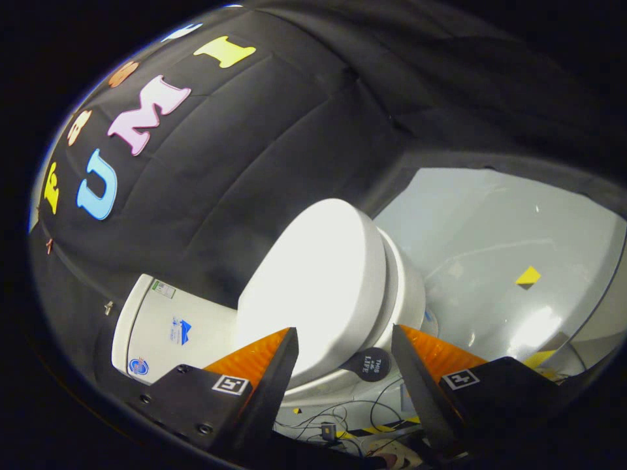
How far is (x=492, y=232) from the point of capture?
1.448 feet

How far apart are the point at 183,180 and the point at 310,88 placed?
0.611m

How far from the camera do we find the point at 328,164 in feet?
2.653

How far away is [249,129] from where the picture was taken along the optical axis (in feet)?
2.172

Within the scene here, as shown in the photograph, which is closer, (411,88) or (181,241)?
(411,88)

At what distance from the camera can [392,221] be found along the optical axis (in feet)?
2.512

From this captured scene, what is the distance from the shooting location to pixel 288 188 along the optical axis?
81.1 centimetres

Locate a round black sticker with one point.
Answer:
(372, 363)

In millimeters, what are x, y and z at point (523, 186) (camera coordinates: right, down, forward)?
(644, -192, 408)

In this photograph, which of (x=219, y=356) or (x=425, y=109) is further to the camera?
(x=425, y=109)

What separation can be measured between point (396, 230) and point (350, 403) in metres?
0.677

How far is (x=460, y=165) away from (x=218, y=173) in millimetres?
929

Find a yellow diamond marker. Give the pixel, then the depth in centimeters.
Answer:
(527, 275), 30.5 centimeters

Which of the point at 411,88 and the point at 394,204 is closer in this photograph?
the point at 411,88

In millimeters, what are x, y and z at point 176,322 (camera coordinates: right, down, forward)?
(-335, 226, 387)

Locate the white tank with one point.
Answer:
[162,333]

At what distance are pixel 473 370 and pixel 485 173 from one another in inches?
30.96

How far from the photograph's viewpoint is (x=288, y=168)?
0.774 meters

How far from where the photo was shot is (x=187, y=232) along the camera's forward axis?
0.769m

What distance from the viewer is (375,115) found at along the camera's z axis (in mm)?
754
